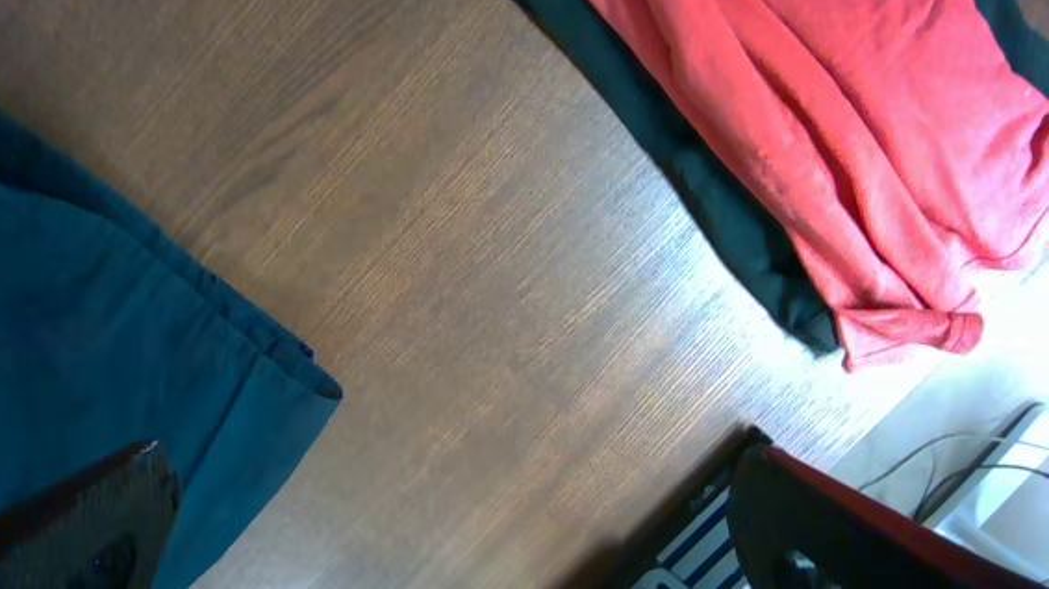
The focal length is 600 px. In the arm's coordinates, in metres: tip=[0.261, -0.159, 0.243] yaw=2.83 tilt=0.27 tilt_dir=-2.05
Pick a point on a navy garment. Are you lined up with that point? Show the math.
Navy garment: at (62, 345)
Where the gripper would land: (432, 242)
Gap right in the image: about -0.213 m
Gap up in the image: about -0.060 m
Image right, in the arm's axes = (cos(yaw), sin(yaw)) = (cos(2.83), sin(2.83)) = (-0.952, 0.307)
Image up, in the arm's axes = (-sin(yaw), cos(yaw)) = (-0.307, -0.952)
Move = gap right * image right + gap up * image up = -0.213 * (-0.952, 0.307) + (-0.060) * (-0.307, -0.952) = (0.221, -0.008) m
Target = tip + move = (0.261, -0.159) + (0.221, -0.008) = (0.482, -0.167) m
Length of the move = sqrt(0.221^2 + (-0.008)^2) = 0.221 m
Lined up (within 0.02 m)? 0.221 >= 0.02, so no
